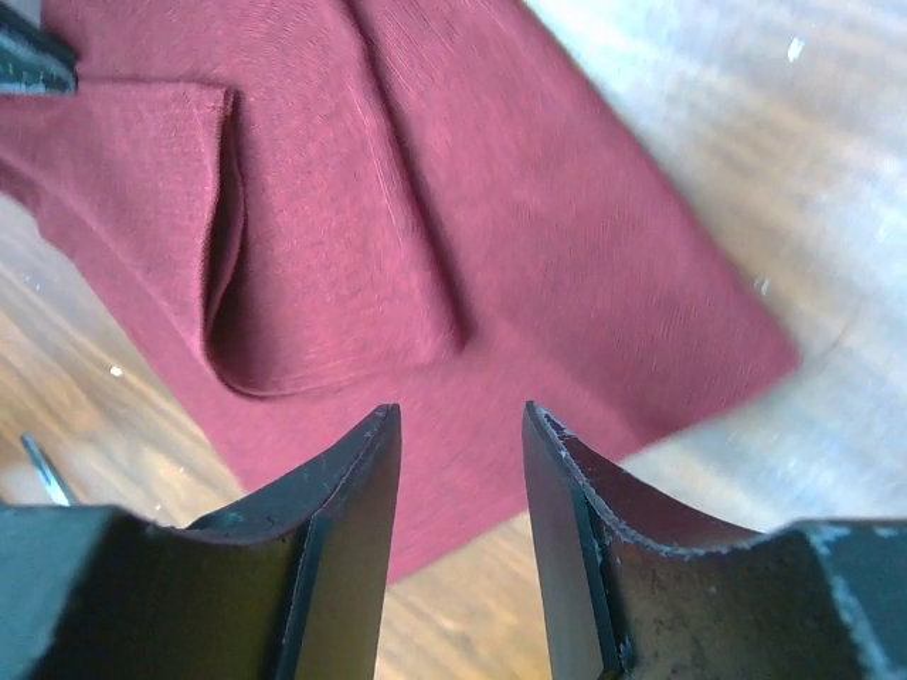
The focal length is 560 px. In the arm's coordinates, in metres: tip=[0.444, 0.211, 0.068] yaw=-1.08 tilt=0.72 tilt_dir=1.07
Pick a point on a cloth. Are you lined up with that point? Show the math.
Cloth: at (337, 208)
Going straight down, the gripper lands at: (527, 360)
Gap right in the image: about -0.076 m
Gap up in the image: about 0.050 m
Image right, in the arm's axes = (cos(yaw), sin(yaw)) = (cos(-1.08), sin(-1.08)) = (0.471, -0.882)
Image up, in the arm's axes = (-sin(yaw), cos(yaw)) = (0.882, 0.471)
Move = gap right * image right + gap up * image up = -0.076 * (0.471, -0.882) + 0.050 * (0.882, 0.471) = (0.008, 0.091) m
Goal = tip + move = (0.444, 0.211) + (0.008, 0.091) = (0.452, 0.302) m
Length of the move = sqrt(0.008^2 + 0.091^2) = 0.091 m
Lined up (within 0.02 m)? 0.091 >= 0.02, so no
